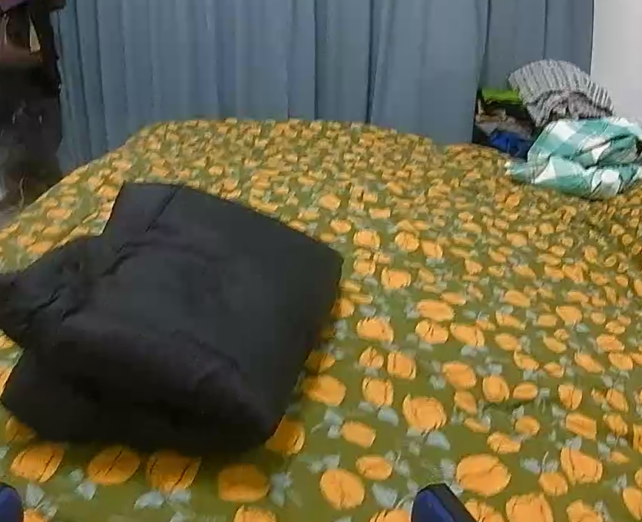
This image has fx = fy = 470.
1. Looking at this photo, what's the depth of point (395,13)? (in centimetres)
Roughly 219 cm.
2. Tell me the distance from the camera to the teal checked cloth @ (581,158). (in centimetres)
Roughly 141 cm.
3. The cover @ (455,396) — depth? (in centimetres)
Roughly 49 cm.
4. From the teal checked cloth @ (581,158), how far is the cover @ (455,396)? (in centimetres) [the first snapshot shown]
Roughly 129 cm.
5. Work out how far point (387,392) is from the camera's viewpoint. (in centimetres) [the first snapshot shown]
Roughly 48 cm.
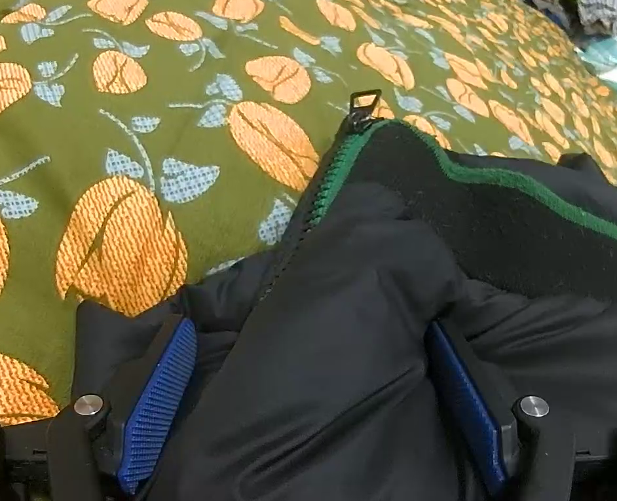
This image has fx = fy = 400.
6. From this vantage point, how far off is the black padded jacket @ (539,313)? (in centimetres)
Roughly 12 cm.
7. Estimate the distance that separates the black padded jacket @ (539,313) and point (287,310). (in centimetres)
Roughly 9 cm.
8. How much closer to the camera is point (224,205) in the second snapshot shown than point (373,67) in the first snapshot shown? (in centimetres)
222 cm.
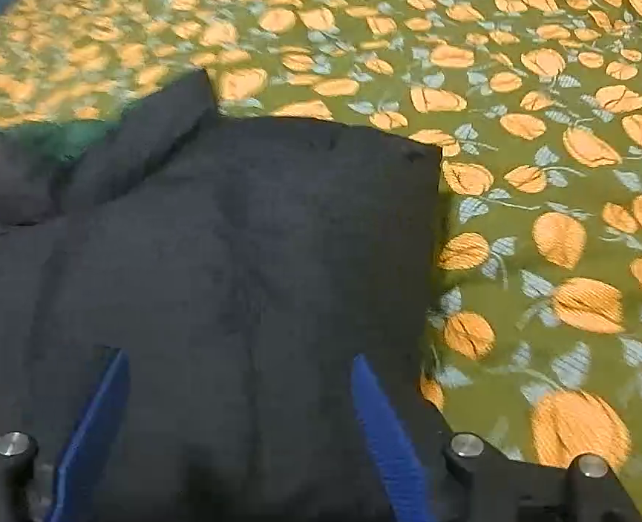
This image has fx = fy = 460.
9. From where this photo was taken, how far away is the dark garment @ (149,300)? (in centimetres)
Roughly 21 cm.
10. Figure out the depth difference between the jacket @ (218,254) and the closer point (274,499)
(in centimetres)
Roughly 8 cm.
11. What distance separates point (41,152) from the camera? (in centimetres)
Roughly 31 cm.
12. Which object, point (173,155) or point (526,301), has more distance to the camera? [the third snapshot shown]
Point (173,155).
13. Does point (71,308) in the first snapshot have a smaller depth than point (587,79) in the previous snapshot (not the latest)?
Yep.
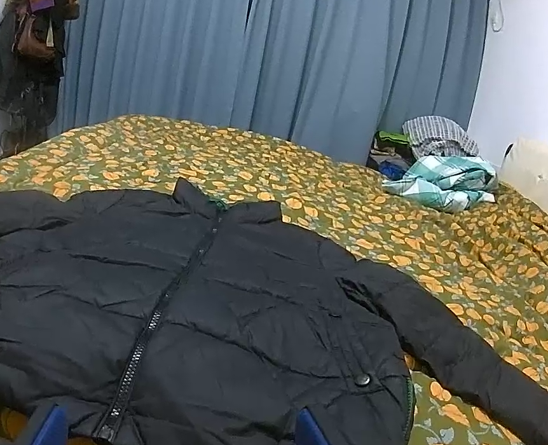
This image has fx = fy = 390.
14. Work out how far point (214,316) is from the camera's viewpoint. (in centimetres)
Roughly 37 cm.
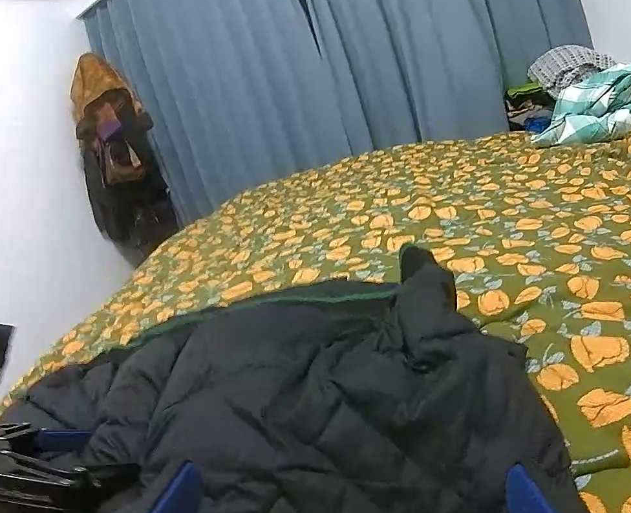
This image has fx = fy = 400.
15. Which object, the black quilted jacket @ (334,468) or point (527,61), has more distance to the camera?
Point (527,61).
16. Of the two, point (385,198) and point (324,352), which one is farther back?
Point (385,198).
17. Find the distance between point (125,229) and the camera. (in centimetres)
Roughly 244 cm.
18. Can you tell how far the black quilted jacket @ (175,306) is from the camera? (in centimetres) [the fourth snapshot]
Roughly 36 cm.
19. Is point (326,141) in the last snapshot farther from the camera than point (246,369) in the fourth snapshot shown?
Yep.
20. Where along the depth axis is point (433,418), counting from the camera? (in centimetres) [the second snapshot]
Roughly 9 cm.
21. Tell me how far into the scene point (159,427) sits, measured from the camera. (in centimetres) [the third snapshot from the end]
Roughly 17 cm.
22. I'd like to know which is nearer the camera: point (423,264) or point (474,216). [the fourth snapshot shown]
Point (423,264).
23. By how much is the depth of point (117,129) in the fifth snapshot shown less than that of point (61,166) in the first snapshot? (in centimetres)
38 cm.
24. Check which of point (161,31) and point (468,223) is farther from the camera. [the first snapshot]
Point (161,31).
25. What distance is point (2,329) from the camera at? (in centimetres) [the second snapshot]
Roughly 8 cm.
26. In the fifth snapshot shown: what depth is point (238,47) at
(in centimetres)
Roughly 232 cm.
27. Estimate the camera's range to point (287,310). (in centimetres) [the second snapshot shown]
Roughly 10 cm.
